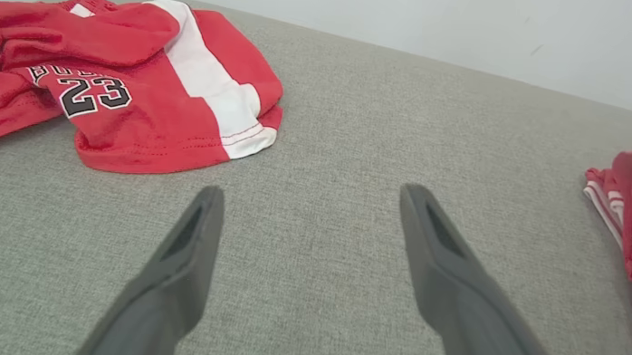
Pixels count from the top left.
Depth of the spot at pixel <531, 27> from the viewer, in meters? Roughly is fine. 0.64 meters.
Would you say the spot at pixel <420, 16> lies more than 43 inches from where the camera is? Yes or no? No.
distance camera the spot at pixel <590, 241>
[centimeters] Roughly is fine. 29 centimeters.
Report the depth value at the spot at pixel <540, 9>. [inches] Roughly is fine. 25 inches.
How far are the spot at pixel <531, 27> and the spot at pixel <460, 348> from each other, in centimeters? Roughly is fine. 68 centimeters.
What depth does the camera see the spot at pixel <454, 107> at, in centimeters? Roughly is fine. 39 centimeters.
